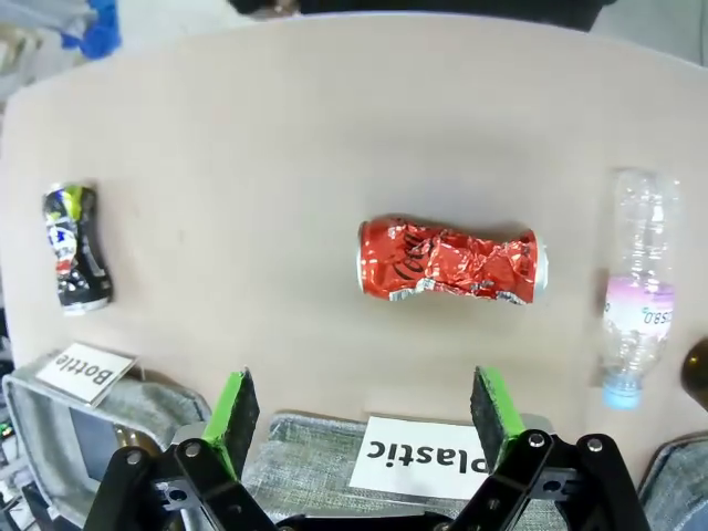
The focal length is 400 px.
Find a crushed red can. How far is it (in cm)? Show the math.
Position in the image: (448, 260)
Edges: (357, 256), (546, 261)
Span in pixels = √((546 - 357)² + (261 - 256)²) = 189 px
True span ≈ 12.2 cm
Distance = focal length × true span / span in pixels = 400 × 12.2 / 189 = 25.8 cm
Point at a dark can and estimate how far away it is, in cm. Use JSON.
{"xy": [76, 247], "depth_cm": 33.7}
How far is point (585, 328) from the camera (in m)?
0.274
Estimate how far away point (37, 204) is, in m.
0.401
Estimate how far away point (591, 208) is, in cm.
26.0
